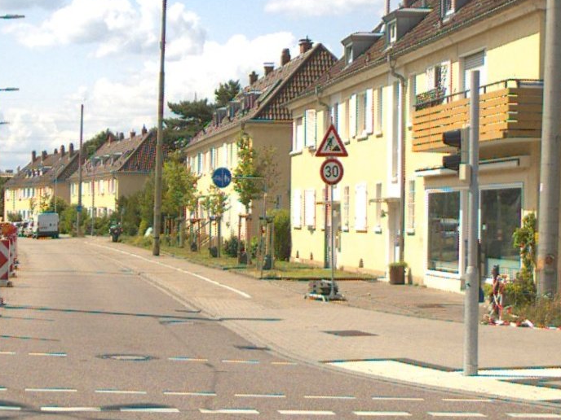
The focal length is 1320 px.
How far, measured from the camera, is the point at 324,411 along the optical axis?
11.9 meters

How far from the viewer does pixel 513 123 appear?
30040 millimetres

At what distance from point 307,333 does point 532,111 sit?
332 inches

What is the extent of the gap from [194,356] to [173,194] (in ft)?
179

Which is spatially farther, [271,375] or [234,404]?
[271,375]

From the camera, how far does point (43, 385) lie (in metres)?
13.3

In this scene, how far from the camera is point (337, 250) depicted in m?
47.5

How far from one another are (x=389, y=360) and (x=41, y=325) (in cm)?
680

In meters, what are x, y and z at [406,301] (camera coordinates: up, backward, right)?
(-2.01, -30.46, 2.88)

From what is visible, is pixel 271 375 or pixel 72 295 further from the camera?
pixel 72 295

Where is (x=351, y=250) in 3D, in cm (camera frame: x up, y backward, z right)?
(-132, -4499, 241)

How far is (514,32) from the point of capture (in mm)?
30104

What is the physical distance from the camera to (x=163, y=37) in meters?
64.4

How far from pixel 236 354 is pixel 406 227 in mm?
20745

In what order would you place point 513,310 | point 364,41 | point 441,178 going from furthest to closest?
point 364,41, point 441,178, point 513,310

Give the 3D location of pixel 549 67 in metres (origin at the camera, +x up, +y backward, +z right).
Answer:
(2.38, -23.46, 4.72)

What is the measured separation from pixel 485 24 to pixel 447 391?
1849 centimetres

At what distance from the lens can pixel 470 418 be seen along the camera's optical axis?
11.8 meters

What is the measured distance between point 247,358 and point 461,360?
110 inches

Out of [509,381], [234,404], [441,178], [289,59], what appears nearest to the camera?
[234,404]

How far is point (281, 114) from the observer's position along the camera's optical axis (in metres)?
65.5

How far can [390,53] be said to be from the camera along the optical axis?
42415 mm

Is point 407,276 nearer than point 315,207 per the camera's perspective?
Yes
